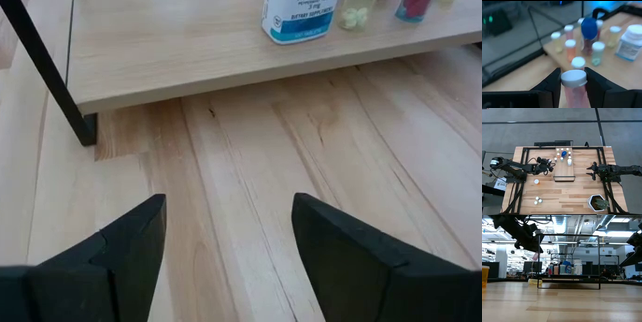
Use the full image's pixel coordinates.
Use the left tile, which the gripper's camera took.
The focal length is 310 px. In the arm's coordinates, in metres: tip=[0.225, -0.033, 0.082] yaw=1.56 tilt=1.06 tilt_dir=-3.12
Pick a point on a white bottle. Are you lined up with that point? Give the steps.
White bottle: pixel (300, 11)
Spot straight below the gripper: (233, 288)
Offset right in the image: about 0.056 m
Offset up in the image: about 0.165 m
Image right, in the arm's axes = (cos(yaw), sin(yaw)) = (cos(1.56), sin(1.56)) = (0.011, 1.000)
Image up, in the arm's axes = (-sin(yaw), cos(yaw)) = (-1.000, 0.011)
Move = offset right * image right + offset up * image up = 0.056 * (0.011, 1.000) + 0.165 * (-1.000, 0.011) = (-0.164, 0.058) m
Goal = tip + move = (0.225, -0.033) + (-0.164, 0.058) = (0.061, 0.025) m
Distance to move = sqrt((-0.164)^2 + 0.058^2) = 0.174 m
Lined up (within 0.02 m)? 0.174 >= 0.02, so no
